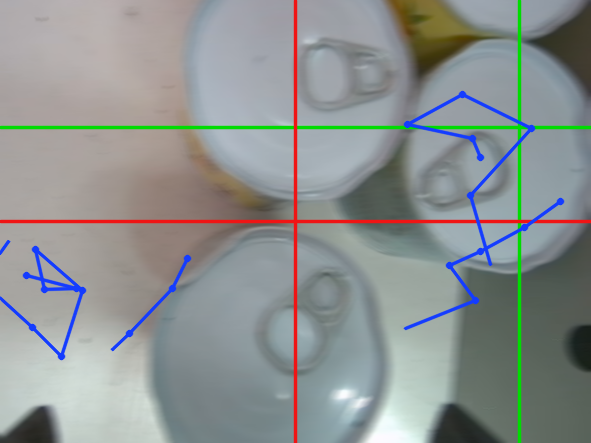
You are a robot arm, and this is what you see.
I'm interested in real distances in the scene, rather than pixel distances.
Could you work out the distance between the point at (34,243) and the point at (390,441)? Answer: About 0.186 m.
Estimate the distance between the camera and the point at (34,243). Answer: Somewhere near 0.149 m.
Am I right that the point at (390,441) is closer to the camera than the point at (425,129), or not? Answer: no
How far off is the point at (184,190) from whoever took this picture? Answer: Approximately 0.168 m.
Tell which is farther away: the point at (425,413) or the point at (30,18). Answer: I'd go with the point at (425,413).
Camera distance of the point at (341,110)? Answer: Its depth is about 0.126 m.
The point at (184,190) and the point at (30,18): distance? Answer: 0.097 m
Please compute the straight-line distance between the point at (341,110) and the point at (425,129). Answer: It comes to 0.031 m.
